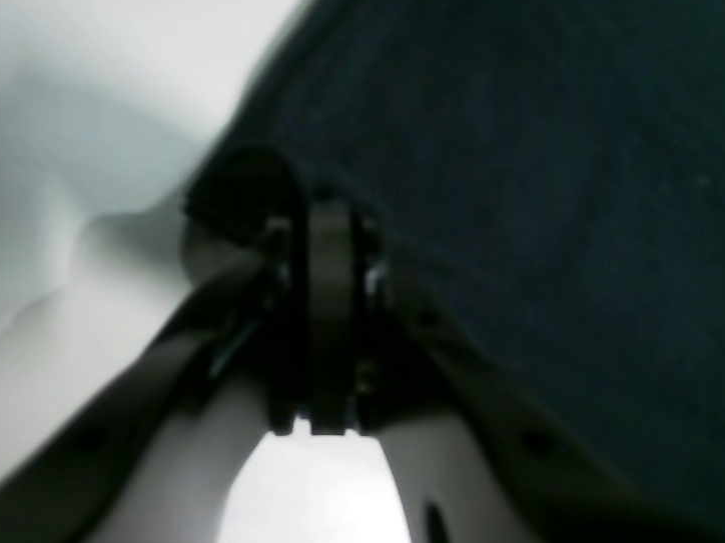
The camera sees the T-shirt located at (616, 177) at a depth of 24 centimetres.
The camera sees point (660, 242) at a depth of 24 centimetres.
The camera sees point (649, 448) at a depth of 22 centimetres.
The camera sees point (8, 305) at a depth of 16 centimetres.
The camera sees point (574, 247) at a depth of 22 centimetres.
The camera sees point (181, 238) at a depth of 18 centimetres.
